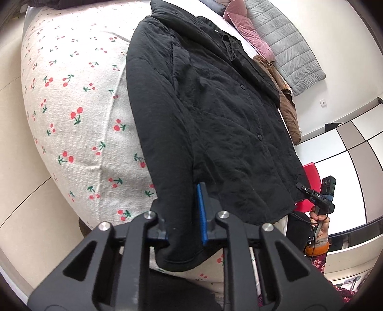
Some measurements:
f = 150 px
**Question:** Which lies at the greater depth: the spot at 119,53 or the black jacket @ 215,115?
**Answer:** the black jacket @ 215,115

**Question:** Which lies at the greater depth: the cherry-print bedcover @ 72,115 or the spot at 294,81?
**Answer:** the spot at 294,81

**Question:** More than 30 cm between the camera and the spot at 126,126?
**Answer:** no

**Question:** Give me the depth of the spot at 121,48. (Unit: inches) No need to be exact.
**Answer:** 6 in

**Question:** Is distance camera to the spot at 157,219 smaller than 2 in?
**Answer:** no

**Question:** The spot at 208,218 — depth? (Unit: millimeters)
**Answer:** 81 mm

